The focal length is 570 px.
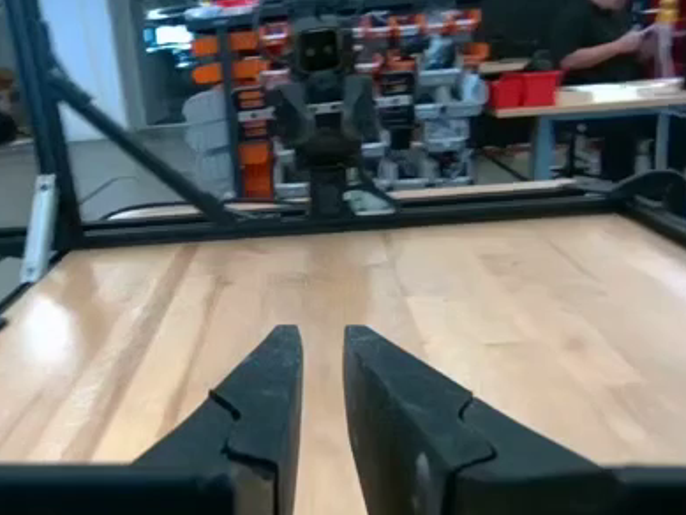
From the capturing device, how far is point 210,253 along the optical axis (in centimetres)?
69.8

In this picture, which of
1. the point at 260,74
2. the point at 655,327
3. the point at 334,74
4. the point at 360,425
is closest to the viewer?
the point at 360,425

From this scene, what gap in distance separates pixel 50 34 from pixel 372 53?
1.726 meters

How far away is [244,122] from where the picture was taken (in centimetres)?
254.9

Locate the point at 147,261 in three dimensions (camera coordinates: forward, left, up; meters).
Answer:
(0.681, 0.243, -0.006)

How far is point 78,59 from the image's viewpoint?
4.498 metres

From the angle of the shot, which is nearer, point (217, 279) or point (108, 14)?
point (217, 279)

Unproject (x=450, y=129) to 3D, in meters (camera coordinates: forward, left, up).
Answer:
(2.251, -0.399, 0.488)

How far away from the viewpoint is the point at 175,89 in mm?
4693

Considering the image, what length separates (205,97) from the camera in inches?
100.83

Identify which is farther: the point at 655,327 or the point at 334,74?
the point at 334,74

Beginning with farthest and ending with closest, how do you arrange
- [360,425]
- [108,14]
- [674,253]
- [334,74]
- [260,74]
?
[108,14]
[260,74]
[674,253]
[334,74]
[360,425]

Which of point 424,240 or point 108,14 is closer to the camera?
point 424,240

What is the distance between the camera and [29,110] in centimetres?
66.5

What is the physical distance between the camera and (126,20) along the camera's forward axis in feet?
14.697

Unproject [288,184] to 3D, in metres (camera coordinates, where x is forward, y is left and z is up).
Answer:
(2.212, 0.219, 0.284)

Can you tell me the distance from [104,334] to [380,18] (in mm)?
2017

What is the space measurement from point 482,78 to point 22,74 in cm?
193.7

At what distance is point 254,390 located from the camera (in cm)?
7.6

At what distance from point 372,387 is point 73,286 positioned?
2.023ft

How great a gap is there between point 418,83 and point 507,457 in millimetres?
2281

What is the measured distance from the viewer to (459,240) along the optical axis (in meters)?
0.700

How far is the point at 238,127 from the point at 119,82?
103.99 inches
